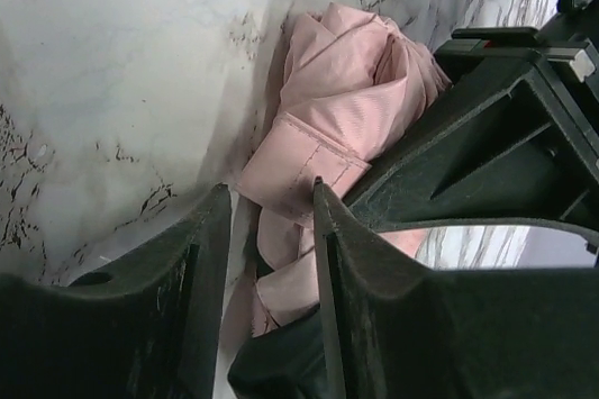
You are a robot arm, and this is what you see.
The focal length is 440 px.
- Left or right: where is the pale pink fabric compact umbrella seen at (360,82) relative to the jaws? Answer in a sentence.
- Compared with the jaws, the pale pink fabric compact umbrella seen at (360,82) is off to the right.
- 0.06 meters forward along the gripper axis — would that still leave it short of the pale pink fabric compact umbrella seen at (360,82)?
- No
